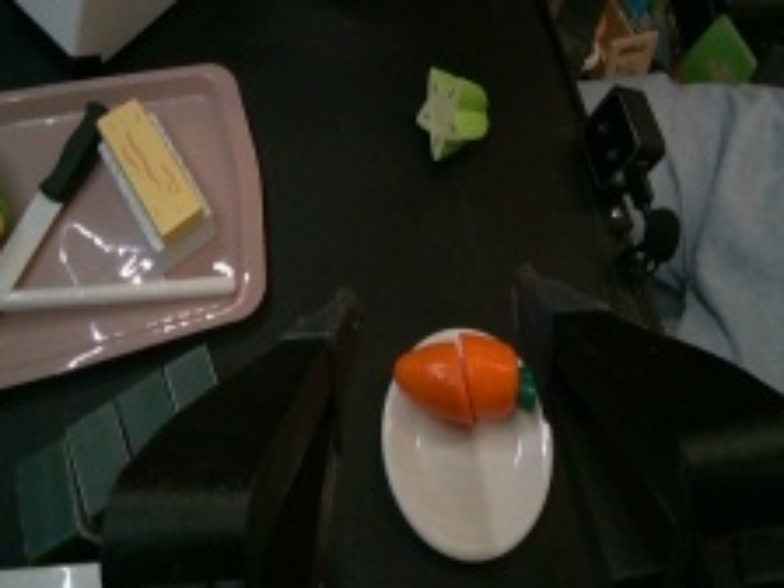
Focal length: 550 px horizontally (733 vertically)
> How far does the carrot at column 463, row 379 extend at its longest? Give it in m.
Estimated 0.056 metres.
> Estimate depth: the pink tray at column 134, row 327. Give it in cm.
Depth: 25.3 centimetres.
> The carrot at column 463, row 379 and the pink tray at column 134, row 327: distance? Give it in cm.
It's about 15.3 centimetres.
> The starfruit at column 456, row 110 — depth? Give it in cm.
That's 31.4 centimetres.
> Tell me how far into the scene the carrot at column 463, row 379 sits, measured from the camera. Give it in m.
0.246 metres, roughly.
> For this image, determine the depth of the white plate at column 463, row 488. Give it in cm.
25.1 centimetres or so.
